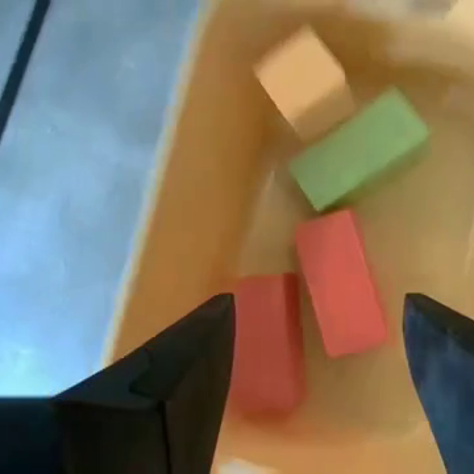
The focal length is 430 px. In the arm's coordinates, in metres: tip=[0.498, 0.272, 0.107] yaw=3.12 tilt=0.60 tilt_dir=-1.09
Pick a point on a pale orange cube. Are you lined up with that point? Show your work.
Pale orange cube: pixel (299, 77)
Where the gripper would land if it went straight down: (366, 314)
Gap right in the picture ≈ -0.018 m
Gap up in the picture ≈ 0.093 m
Picture right, in the arm's axes = (cos(yaw), sin(yaw)) = (cos(3.12), sin(3.12)) = (-1.000, 0.022)
Picture up, in the arm's axes = (-sin(yaw), cos(yaw)) = (-0.022, -1.000)
Move = gap right * picture right + gap up * picture up = -0.018 * (-1.000, 0.022) + 0.093 * (-0.022, -1.000) = (0.016, -0.093) m
Goal = tip + move = (0.498, 0.272) + (0.016, -0.093) = (0.514, 0.179) m
Length of the move = sqrt(0.016^2 + (-0.093)^2) = 0.094 m
Lined up (within 0.02 m)? 0.094 >= 0.02, so no
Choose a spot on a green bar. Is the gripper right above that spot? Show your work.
Green bar: pixel (361, 149)
Where the gripper would land if it went straight down: (366, 314)
Gap right in the picture ≈ 0.000 m
Gap up in the picture ≈ 0.071 m
Picture right, in the arm's axes = (cos(yaw), sin(yaw)) = (cos(3.12), sin(3.12)) = (-1.000, 0.022)
Picture up, in the arm's axes = (-sin(yaw), cos(yaw)) = (-0.022, -1.000)
Move = gap right * picture right + gap up * picture up = 0.000 * (-1.000, 0.022) + 0.071 * (-0.022, -1.000) = (-0.002, -0.071) m
Goal = tip + move = (0.498, 0.272) + (-0.002, -0.071) = (0.496, 0.201) m
Length of the move = sqrt((-0.002)^2 + (-0.071)^2) = 0.071 m
Lined up (within 0.02 m)? 0.071 >= 0.02, so no
